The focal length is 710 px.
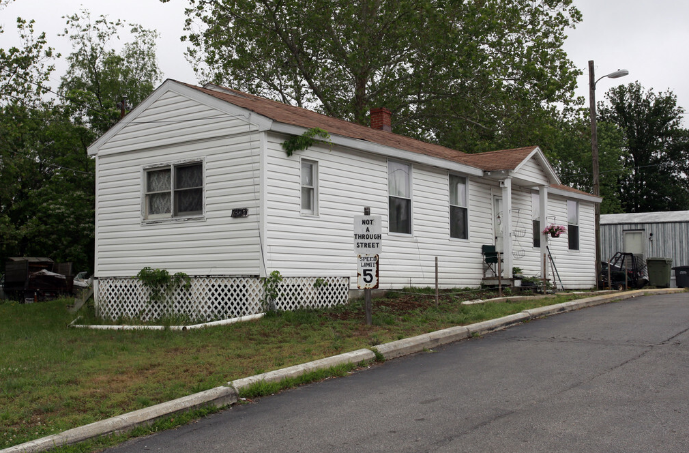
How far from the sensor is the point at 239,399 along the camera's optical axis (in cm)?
753

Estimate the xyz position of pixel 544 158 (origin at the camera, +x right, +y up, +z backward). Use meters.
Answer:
(5.68, 1.93, -20.20)

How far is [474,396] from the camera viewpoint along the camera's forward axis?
719 centimetres

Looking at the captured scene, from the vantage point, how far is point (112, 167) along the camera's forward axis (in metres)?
15.8

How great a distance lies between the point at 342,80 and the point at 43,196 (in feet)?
47.6

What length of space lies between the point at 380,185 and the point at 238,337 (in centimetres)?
626

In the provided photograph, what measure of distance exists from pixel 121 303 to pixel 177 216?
232cm

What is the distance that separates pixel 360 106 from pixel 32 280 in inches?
583

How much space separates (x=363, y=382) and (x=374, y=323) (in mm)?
3926

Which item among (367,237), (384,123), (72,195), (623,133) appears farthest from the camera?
(623,133)

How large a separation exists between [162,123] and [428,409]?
33.9 feet

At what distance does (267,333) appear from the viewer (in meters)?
11.2

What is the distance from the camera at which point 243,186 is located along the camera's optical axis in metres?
13.5

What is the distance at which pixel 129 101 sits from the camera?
3661 centimetres

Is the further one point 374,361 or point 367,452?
point 374,361

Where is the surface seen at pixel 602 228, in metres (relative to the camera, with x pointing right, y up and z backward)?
(12.51, -0.11, -34.52)

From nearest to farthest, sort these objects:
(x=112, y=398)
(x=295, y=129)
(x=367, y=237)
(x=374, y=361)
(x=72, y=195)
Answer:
1. (x=112, y=398)
2. (x=374, y=361)
3. (x=367, y=237)
4. (x=295, y=129)
5. (x=72, y=195)

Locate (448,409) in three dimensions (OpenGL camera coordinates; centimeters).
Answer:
(98, -172, -670)

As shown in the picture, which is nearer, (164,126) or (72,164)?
(164,126)

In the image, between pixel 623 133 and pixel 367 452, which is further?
pixel 623 133

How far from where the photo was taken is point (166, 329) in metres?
11.9

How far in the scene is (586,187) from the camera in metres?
52.5

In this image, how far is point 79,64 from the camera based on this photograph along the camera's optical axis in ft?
119
